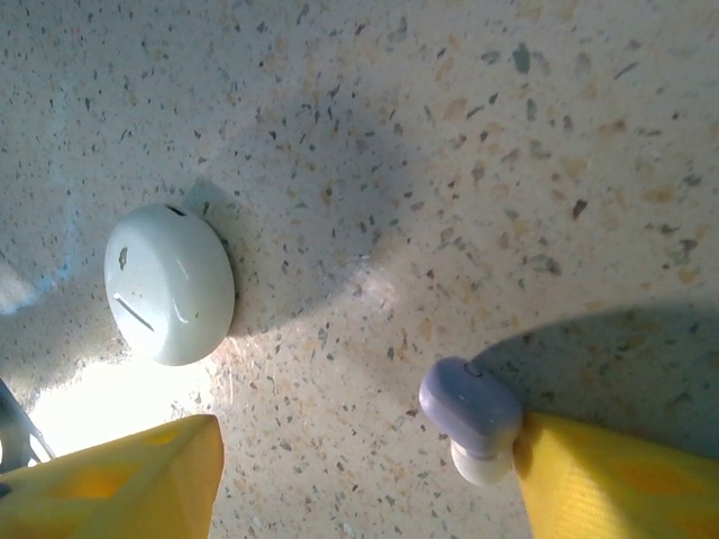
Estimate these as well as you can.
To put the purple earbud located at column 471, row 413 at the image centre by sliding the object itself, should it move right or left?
left
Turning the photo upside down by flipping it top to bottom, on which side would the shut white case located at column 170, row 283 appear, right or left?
left
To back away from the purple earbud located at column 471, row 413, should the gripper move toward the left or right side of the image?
left
